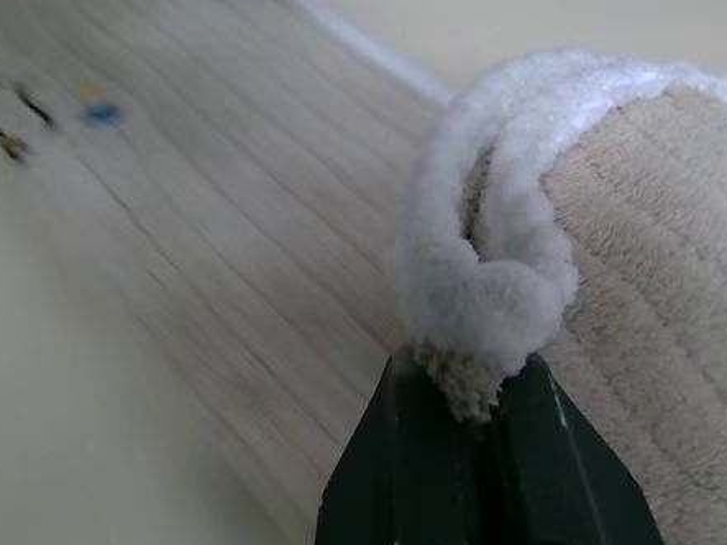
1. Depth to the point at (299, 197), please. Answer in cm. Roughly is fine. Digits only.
16
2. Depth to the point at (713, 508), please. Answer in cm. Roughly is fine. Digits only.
8
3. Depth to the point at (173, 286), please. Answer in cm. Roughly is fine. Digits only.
14
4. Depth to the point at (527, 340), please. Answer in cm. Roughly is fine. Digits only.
7
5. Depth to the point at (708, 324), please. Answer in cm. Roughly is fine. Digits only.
9
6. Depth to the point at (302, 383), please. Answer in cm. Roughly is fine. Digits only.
13
